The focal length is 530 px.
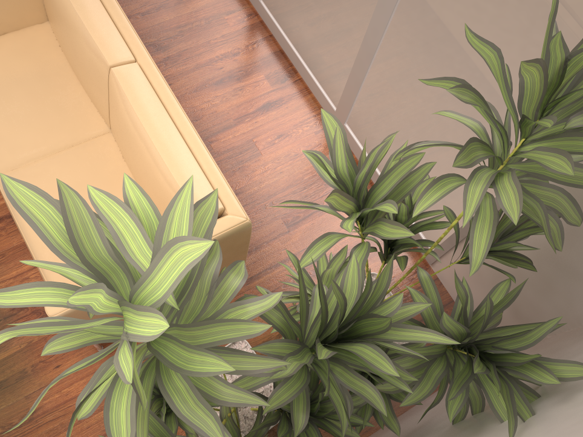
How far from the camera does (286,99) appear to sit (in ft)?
11.2

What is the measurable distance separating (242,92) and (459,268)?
1683mm

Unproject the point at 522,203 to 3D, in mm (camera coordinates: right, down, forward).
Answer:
(549, -35, 1291)

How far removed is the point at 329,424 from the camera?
76.0 inches

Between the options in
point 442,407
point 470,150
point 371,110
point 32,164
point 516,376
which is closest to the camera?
point 470,150

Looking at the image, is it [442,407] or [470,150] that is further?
[442,407]

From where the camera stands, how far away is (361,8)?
8.71 ft

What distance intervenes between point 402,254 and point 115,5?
1.96 metres

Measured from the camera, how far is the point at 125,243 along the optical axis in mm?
1054

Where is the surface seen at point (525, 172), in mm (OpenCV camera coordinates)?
(658, -127, 1531)

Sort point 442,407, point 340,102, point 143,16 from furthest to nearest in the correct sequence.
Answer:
point 143,16
point 340,102
point 442,407

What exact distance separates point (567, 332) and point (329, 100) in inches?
72.6

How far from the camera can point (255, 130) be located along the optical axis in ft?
10.8

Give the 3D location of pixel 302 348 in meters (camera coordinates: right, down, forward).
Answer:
(0.03, 0.40, 1.60)

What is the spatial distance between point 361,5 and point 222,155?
112cm

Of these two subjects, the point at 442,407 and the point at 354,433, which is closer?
the point at 354,433

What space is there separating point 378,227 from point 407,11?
1148 millimetres

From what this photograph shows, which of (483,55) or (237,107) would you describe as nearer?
(483,55)

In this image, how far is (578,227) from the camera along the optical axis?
2.06 m

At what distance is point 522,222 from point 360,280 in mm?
693

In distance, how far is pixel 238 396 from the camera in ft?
3.66

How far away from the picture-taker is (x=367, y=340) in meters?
1.47

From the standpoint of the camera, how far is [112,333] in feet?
3.96
